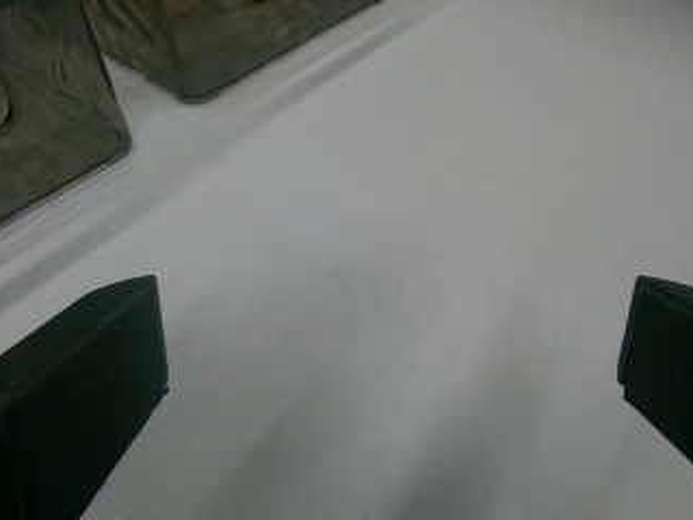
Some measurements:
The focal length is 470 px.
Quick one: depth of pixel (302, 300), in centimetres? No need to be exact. 15 centimetres.
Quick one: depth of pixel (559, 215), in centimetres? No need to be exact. 18 centimetres.
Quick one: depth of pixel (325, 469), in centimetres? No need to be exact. 12 centimetres.
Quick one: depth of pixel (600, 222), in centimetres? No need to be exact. 18 centimetres.
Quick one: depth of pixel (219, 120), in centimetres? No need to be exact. 20 centimetres.
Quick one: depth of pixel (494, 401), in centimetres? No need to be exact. 13 centimetres.
